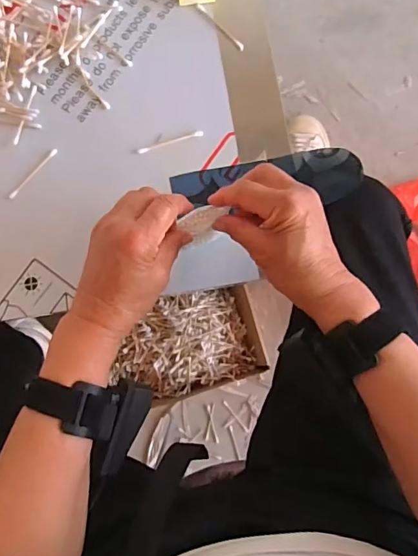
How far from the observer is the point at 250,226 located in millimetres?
360

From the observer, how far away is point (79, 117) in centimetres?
47.8

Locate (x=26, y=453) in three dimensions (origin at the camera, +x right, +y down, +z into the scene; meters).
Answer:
(-0.122, 0.117, 0.310)

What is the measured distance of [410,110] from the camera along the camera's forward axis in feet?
3.068

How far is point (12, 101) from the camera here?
47.0 cm

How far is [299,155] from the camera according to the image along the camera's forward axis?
46.5 cm

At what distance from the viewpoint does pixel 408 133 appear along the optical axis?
0.934m

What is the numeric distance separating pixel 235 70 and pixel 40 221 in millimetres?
267

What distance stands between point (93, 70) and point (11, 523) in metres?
0.424

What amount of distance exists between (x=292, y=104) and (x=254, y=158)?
533mm

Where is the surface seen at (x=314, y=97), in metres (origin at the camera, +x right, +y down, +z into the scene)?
(0.223, -0.383, 0.938)

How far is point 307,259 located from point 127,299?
0.443 feet

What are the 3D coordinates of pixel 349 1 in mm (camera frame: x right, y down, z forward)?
(302, -596, 942)

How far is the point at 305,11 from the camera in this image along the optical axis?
95.5 centimetres

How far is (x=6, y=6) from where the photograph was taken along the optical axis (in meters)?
0.472

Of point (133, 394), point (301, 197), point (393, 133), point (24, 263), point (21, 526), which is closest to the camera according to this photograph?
point (21, 526)

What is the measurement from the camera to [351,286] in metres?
0.343

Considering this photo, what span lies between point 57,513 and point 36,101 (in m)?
0.396

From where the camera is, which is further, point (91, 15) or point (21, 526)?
point (91, 15)

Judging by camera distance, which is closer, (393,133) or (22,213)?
(22,213)

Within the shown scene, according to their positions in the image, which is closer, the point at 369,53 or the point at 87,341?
the point at 87,341

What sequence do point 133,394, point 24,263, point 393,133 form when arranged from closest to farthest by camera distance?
1. point 133,394
2. point 24,263
3. point 393,133

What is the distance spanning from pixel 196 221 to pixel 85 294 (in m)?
0.118
